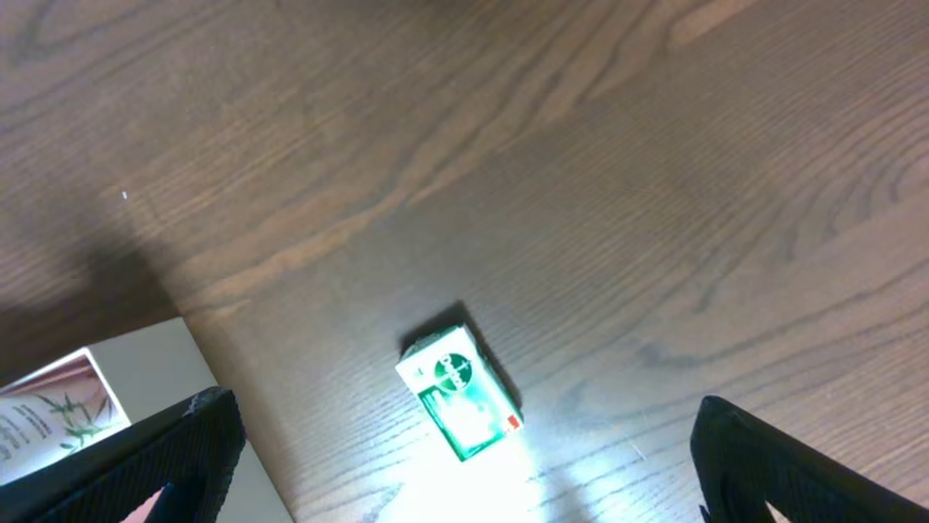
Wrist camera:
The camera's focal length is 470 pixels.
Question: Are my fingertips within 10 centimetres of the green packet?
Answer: No.

